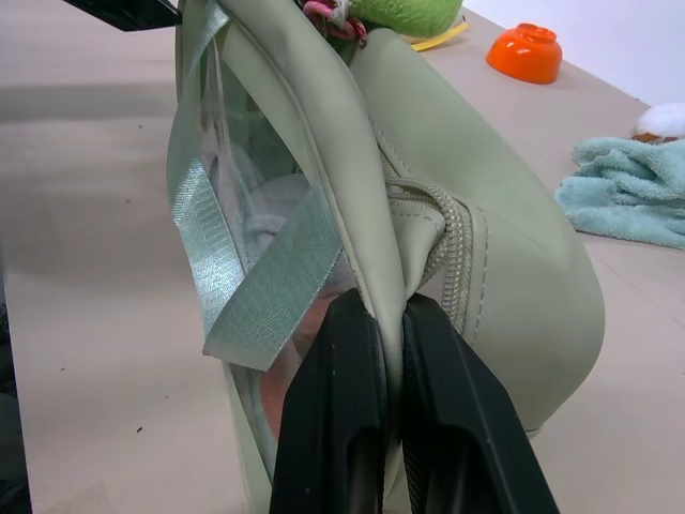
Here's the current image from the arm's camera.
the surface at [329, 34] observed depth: 153 millimetres
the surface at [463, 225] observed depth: 96 millimetres
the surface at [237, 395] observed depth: 211 millimetres
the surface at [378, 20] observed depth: 153 millimetres
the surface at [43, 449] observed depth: 180 millimetres
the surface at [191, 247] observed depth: 188 millimetres
